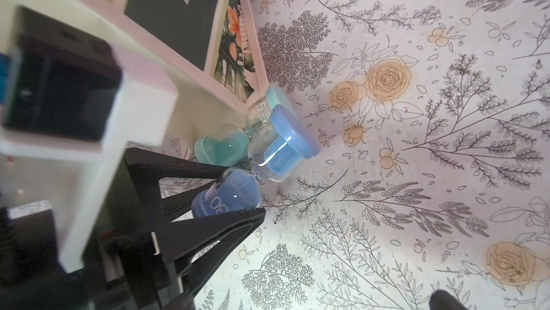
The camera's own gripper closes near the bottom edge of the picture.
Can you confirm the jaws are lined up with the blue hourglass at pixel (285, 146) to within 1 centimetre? no
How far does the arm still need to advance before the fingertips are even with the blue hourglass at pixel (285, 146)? around 11.9 centimetres
